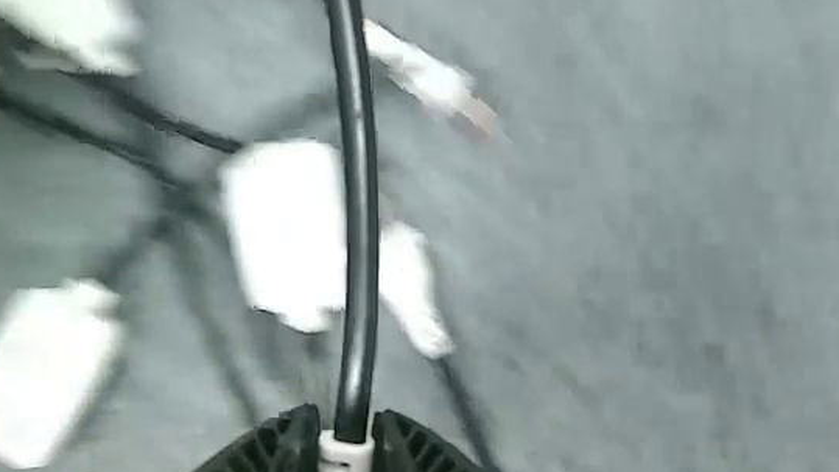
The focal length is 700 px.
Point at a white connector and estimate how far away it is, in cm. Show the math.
Position in the image: (445, 88)
Endpoints: (416, 97), (437, 59)
Span in pixels = √((437 - 416)² + (97 - 59)²) = 43 px
Actual span ≈ 1.3 cm
Depth = focal length · actual span / span in pixels = 700 · 1.3 / 43 = 21.2 cm
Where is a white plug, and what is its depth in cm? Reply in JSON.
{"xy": [33, 376], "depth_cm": 20.5}
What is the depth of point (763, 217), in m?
0.250
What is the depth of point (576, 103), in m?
0.238
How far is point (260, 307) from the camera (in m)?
0.215
